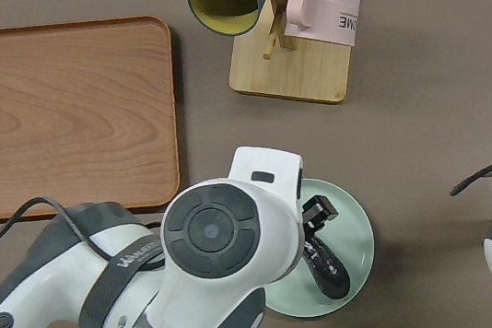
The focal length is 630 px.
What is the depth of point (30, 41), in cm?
87.6
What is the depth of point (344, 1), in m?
0.69
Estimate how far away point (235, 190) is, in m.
0.46
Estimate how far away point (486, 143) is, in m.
0.87
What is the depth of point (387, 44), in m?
0.88
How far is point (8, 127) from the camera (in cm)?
85.7
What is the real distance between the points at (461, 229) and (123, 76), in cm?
50.7
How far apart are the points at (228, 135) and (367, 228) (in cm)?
23.1
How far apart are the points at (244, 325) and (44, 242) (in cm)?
16.4
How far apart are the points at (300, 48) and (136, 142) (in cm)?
25.7
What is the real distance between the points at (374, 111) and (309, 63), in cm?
11.1
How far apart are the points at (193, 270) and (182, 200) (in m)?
0.05
